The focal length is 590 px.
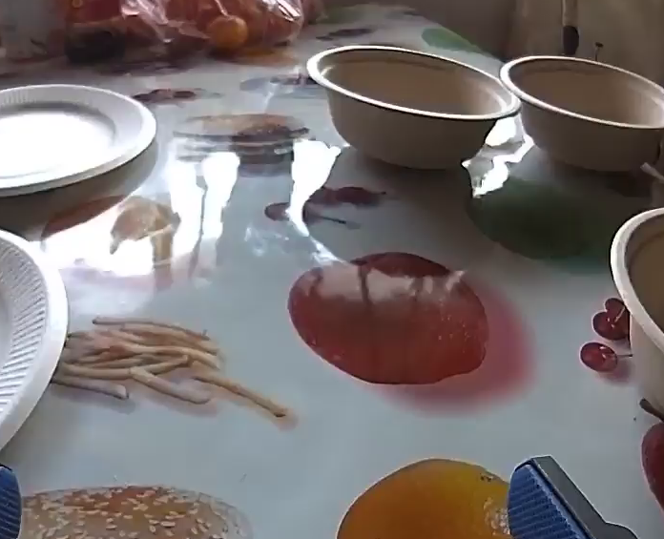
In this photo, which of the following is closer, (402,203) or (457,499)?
(457,499)

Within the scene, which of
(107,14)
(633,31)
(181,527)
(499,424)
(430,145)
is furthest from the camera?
(633,31)

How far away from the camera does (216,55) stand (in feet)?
1.749

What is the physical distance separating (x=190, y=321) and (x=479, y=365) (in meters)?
0.115

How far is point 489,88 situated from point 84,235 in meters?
0.268

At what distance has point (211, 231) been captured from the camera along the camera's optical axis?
28.2cm

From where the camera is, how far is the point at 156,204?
0.299 m

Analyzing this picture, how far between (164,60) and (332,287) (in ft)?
1.224

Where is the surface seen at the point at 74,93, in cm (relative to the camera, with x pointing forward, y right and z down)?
(39.7, -18.9, -13.4)

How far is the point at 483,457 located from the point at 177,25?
49.3cm

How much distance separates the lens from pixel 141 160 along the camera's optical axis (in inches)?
13.39

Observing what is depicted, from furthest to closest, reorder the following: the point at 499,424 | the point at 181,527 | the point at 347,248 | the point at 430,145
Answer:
the point at 430,145, the point at 347,248, the point at 499,424, the point at 181,527

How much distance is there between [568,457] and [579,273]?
0.119 meters

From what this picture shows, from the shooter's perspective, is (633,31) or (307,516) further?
(633,31)

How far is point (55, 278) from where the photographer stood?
223mm

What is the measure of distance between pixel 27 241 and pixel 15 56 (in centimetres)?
38.7

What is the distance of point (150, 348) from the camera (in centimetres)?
21.4

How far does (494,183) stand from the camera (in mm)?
349

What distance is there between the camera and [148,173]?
0.328 m

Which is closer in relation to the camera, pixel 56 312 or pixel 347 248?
pixel 56 312

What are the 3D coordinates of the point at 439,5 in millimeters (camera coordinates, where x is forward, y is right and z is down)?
(812, 169, -394)

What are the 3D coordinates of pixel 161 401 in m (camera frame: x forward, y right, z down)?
(0.194, -0.058, 0.045)

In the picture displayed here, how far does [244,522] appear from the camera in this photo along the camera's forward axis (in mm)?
159
